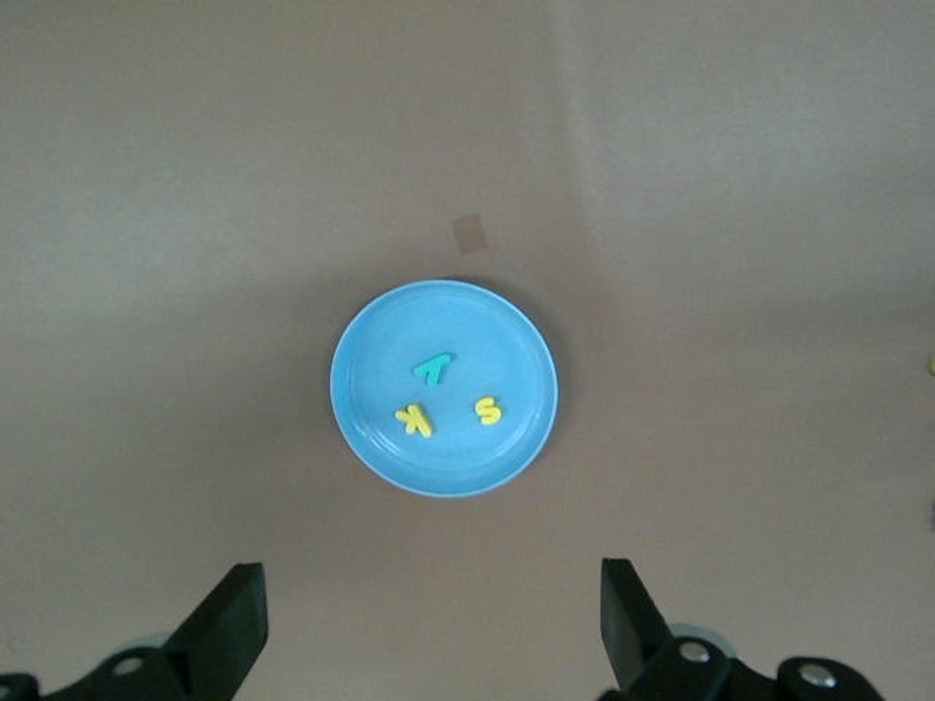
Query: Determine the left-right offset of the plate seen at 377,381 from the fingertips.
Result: left by 3.0 inches
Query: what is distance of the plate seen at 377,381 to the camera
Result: around 20.1 inches
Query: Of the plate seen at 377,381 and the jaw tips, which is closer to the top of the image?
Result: the plate seen at 377,381
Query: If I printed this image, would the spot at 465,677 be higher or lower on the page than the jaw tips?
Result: lower
